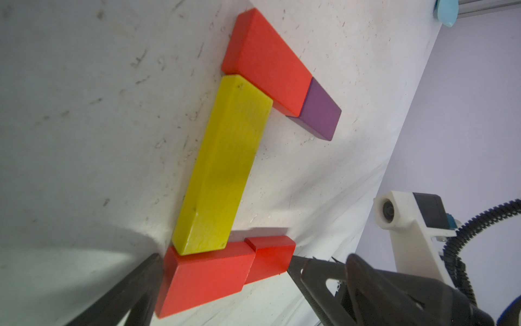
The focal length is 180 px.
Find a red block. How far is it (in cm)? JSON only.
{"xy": [268, 62], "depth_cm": 9.7}
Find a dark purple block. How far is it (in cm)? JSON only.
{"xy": [318, 112], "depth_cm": 14.3}
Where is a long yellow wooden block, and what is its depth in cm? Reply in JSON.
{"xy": [223, 167], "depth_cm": 9.6}
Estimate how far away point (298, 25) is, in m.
0.124
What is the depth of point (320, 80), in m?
0.158
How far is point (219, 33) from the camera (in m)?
0.090
